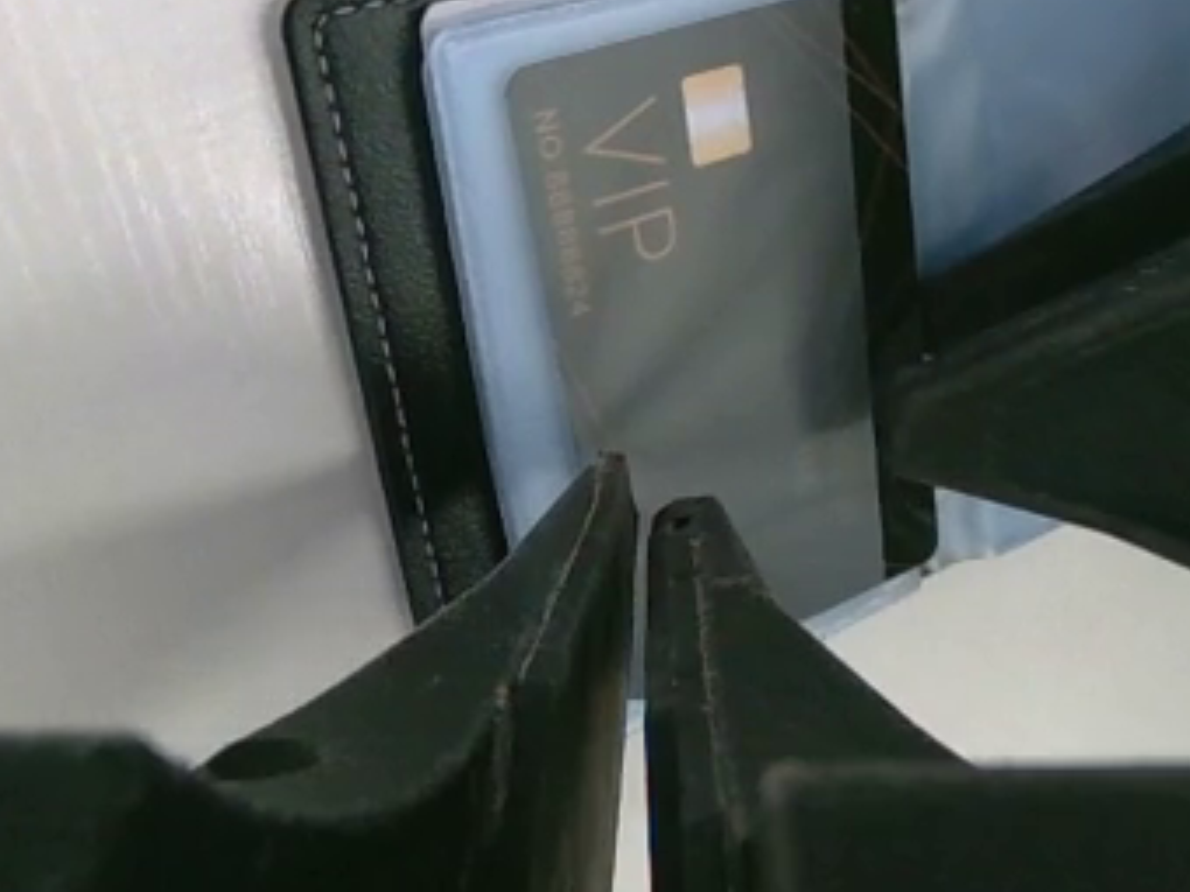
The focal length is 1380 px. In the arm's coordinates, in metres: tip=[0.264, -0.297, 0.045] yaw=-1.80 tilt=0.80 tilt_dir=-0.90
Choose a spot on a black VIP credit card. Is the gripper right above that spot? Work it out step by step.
Black VIP credit card: at (705, 288)
Going straight down, the gripper lands at: (606, 505)
Gap right in the image ≈ 0.022 m
Gap up in the image ≈ 0.020 m
Image right, in the arm's axes = (cos(yaw), sin(yaw)) = (cos(-1.80), sin(-1.80)) = (-0.227, -0.974)
Image up, in the arm's axes = (-sin(yaw), cos(yaw)) = (0.974, -0.227)
Move = gap right * image right + gap up * image up = 0.022 * (-0.227, -0.974) + 0.020 * (0.974, -0.227) = (0.014, -0.026) m
New position = tip + move = (0.264, -0.297) + (0.014, -0.026) = (0.278, -0.323) m
Distance to move = sqrt(0.014^2 + (-0.026)^2) = 0.030 m
Lined up (within 0.02 m)? 0.030 >= 0.02, so no
